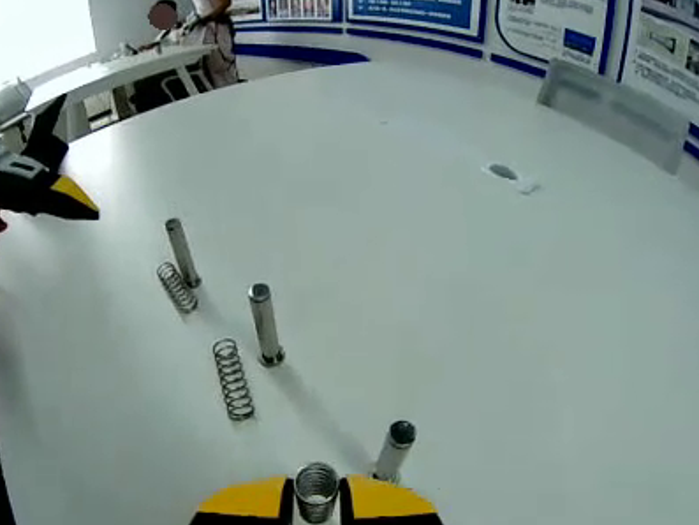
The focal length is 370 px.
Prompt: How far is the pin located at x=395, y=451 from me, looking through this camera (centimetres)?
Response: 13.5 centimetres, roughly.

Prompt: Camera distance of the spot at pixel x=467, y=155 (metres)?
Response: I'd estimate 0.487 metres.

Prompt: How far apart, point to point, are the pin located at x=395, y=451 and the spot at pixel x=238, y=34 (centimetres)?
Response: About 444.9 centimetres apart.

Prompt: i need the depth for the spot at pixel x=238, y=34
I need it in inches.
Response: The camera is 137.3 inches from the spot at pixel x=238, y=34.

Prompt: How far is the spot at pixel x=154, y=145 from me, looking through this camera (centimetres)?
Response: The spot at pixel x=154, y=145 sits about 51.3 centimetres away.

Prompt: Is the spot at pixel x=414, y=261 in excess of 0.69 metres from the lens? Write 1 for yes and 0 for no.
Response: 0

